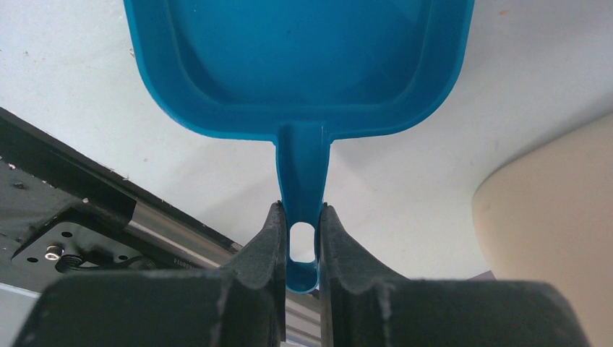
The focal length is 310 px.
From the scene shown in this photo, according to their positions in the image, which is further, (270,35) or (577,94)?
(577,94)

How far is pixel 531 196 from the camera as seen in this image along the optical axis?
0.219 metres

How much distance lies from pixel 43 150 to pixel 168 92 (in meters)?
0.119

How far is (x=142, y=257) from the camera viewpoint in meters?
0.240

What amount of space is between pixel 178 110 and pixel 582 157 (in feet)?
0.830

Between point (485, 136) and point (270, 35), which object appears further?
point (485, 136)

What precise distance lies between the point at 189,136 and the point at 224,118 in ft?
0.230

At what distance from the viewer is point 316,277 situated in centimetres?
13.8

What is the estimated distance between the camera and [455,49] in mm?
109

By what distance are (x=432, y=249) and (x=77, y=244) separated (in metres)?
0.304

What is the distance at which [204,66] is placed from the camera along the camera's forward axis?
0.415ft

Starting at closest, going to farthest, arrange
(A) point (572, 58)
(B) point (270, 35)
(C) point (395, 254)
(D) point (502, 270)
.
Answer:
(B) point (270, 35) → (A) point (572, 58) → (D) point (502, 270) → (C) point (395, 254)

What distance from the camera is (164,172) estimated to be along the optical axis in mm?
196

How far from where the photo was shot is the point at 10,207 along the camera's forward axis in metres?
0.191

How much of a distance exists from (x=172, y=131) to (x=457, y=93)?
0.561ft

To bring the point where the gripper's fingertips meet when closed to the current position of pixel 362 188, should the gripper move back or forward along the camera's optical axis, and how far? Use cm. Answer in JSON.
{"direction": "forward", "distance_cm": 8.6}

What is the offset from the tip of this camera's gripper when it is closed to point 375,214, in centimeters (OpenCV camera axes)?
(5.7, 1.7, 11.0)

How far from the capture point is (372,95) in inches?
5.13

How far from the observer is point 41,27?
0.437 feet

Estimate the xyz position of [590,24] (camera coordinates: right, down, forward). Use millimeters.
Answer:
(157, -83, 172)

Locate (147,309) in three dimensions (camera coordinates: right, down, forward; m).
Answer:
(-0.017, 0.014, 0.032)

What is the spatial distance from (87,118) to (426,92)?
0.169 m

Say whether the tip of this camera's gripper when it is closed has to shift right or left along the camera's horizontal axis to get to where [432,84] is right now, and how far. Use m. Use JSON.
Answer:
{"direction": "right", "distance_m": 0.049}

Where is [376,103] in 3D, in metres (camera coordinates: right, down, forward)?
(0.028, -0.029, 0.131)

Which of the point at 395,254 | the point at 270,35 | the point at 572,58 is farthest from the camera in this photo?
the point at 395,254

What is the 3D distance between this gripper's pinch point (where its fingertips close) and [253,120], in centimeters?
5.1

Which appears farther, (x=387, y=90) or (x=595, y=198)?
(x=595, y=198)
